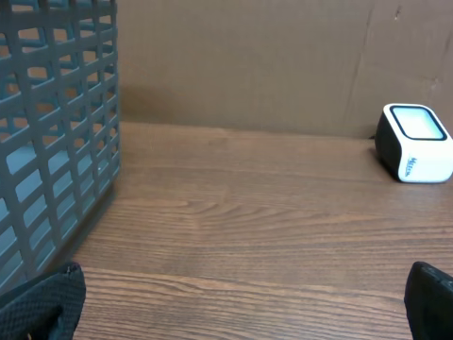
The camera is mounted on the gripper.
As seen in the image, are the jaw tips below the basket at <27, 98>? yes
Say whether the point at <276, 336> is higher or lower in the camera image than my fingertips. lower
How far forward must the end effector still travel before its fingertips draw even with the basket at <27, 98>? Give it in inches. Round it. 5
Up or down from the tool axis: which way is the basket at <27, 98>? up
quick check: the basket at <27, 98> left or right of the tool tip left
